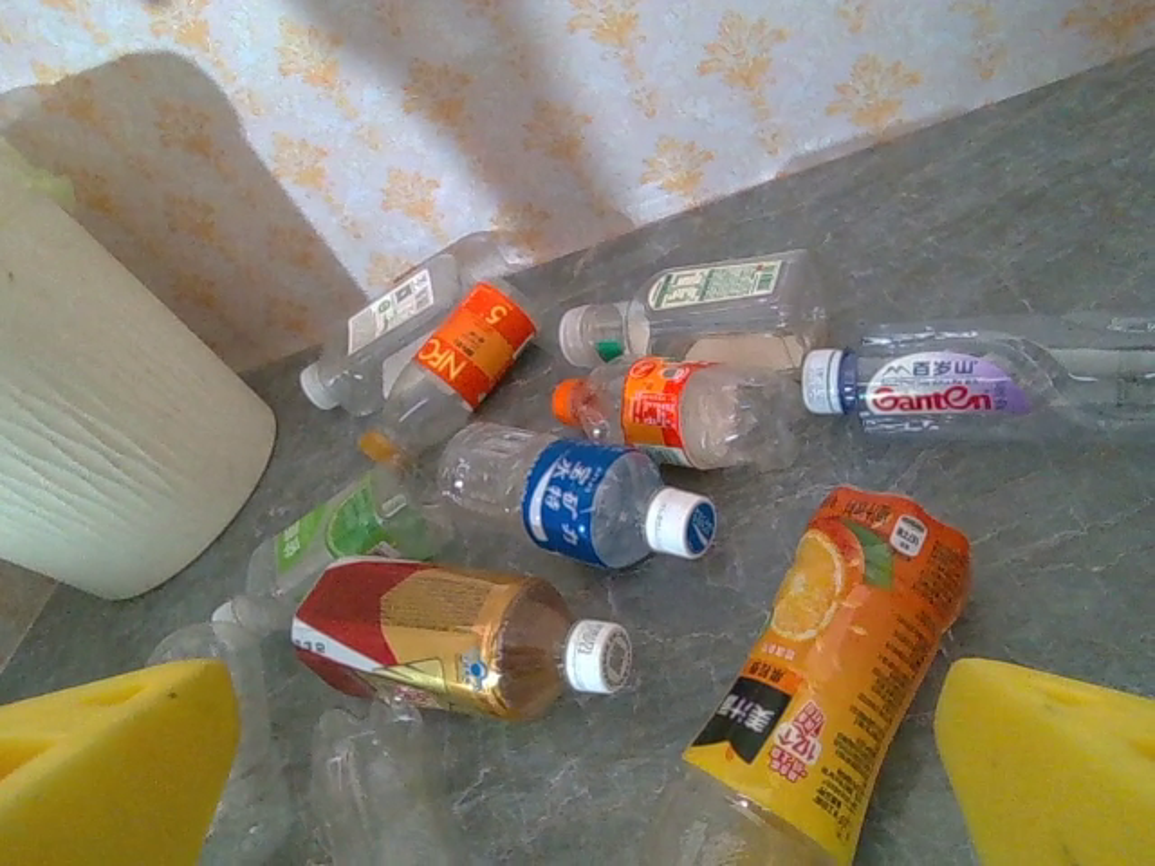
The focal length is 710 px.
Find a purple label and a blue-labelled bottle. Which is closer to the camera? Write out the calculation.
Purple label: pixel (928, 383), depth: about 30.3 cm
Blue-labelled bottle: pixel (591, 504), depth: about 33.5 cm
Compare the depths: 30.3 < 33.5
Closer: purple label
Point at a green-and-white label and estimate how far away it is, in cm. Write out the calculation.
Location: (688, 287)
Edge pixels: (651, 292), (777, 274)
Apparent size = sqrt((777 - 651)^2 + (292 - 274)^2) = 127 px
Real size: about 7.5 cm
Depth = focal length * real size / apparent size = 710 * 7.5 / 127 = 41.9 cm
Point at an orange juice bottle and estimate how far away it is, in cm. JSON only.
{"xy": [784, 762], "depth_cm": 22.7}
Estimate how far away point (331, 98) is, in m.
0.535
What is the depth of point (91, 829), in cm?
6.7
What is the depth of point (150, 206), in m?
0.638
